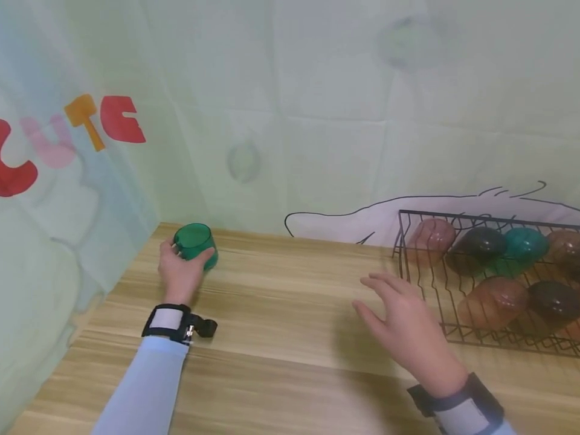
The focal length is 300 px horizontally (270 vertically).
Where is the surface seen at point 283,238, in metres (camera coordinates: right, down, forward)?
(-0.016, 0.056, 0.704)

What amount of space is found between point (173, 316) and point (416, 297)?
1.162 ft

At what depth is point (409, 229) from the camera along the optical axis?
617mm

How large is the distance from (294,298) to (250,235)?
0.665ft

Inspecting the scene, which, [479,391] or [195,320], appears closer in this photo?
[479,391]

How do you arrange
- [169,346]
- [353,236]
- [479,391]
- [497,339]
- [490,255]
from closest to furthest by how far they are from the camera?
1. [479,391]
2. [169,346]
3. [497,339]
4. [490,255]
5. [353,236]

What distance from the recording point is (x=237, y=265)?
65.4 centimetres

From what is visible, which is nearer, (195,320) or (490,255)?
(195,320)

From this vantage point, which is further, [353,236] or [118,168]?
[353,236]

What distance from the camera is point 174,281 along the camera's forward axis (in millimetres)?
493

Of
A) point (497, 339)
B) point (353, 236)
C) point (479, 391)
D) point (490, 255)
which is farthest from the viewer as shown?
point (353, 236)

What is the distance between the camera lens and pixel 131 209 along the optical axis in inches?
24.81

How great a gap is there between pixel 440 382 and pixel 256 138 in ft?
1.517

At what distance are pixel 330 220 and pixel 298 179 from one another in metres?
0.144

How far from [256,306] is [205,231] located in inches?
7.64

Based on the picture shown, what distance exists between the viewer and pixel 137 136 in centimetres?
56.2

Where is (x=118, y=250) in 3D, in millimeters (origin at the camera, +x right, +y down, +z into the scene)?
(-350, 75, 610)

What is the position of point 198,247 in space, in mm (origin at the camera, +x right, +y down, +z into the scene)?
(-183, 67, 591)

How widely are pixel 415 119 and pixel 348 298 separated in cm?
38.5

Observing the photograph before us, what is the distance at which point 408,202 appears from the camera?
582 mm

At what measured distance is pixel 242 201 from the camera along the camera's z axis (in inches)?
25.43

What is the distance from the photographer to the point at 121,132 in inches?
21.68

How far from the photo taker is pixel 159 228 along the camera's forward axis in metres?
0.742
